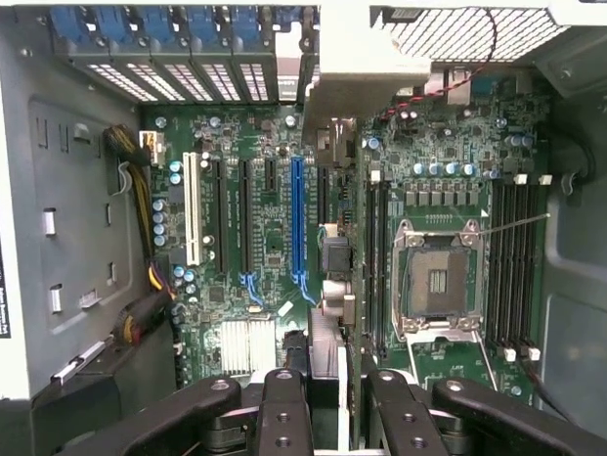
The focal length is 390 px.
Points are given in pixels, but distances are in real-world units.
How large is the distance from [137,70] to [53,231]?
9.7 cm

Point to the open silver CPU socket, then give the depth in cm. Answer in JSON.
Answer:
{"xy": [438, 278], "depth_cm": 31.6}

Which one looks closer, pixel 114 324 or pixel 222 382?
pixel 222 382

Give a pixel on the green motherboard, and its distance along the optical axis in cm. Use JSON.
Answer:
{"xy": [453, 121], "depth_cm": 30.7}

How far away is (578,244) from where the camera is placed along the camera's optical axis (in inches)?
11.27

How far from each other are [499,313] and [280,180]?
0.703 feet

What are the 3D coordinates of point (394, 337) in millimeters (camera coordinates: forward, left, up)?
(319, -76, -91)

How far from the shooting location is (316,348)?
0.130m

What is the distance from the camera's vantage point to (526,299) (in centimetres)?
31.7

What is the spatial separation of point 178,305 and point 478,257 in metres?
0.249

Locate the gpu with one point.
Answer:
(328, 327)

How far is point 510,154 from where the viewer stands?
0.311m

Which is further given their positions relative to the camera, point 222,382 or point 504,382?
point 504,382

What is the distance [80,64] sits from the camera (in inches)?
7.92

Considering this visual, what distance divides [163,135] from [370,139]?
160 mm

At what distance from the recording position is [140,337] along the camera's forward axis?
0.250 m

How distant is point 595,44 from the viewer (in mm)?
209

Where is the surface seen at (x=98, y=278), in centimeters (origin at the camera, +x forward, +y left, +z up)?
(23.4, 12.5, -3.1)

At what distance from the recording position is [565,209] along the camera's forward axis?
11.80 inches

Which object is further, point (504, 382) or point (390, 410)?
point (504, 382)
